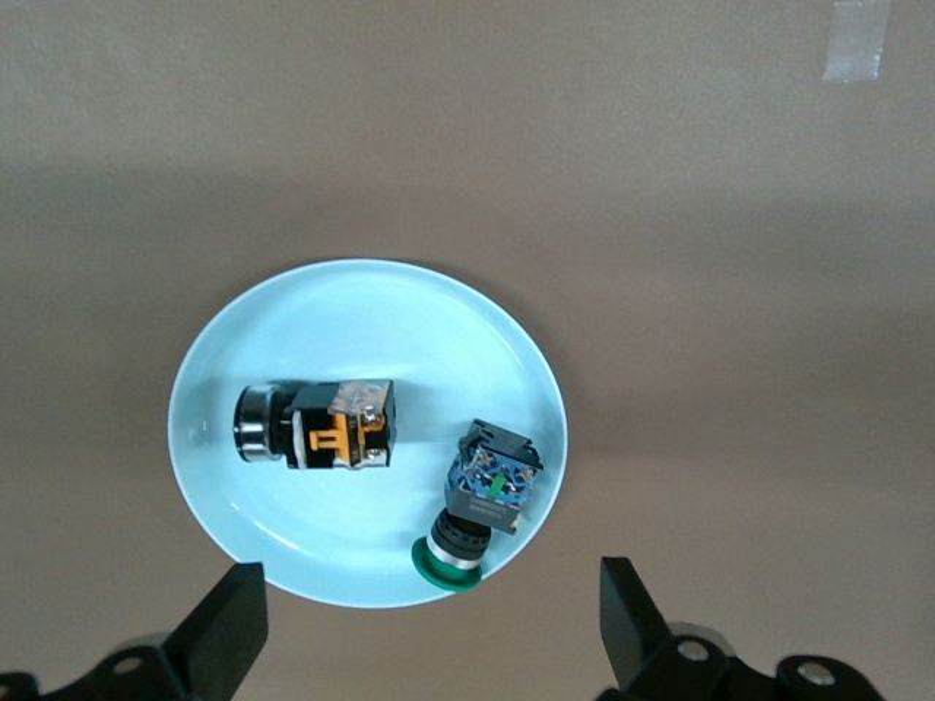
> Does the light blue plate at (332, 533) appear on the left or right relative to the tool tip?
left
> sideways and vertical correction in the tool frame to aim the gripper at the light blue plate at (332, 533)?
65 mm left, then 44 mm down
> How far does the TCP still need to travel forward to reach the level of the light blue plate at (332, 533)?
134 mm
